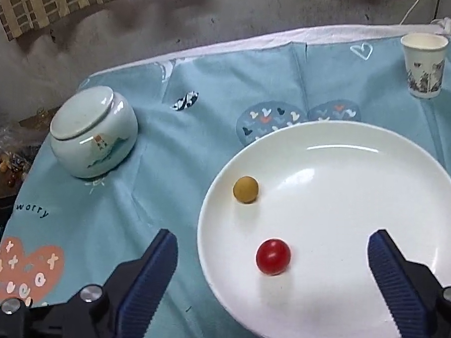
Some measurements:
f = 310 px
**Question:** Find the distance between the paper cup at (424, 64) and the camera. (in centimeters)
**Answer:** Roughly 37.7 cm.

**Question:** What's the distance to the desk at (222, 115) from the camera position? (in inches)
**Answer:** Somewhere near 16.9 in.

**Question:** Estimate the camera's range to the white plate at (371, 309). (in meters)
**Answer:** Depth: 0.226 m.

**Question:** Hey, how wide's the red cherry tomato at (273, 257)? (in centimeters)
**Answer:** Something like 3.0 cm.

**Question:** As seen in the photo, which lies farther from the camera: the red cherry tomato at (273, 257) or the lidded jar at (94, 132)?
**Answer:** Looks like the lidded jar.

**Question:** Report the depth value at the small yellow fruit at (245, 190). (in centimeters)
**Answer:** Approximately 31.1 cm.

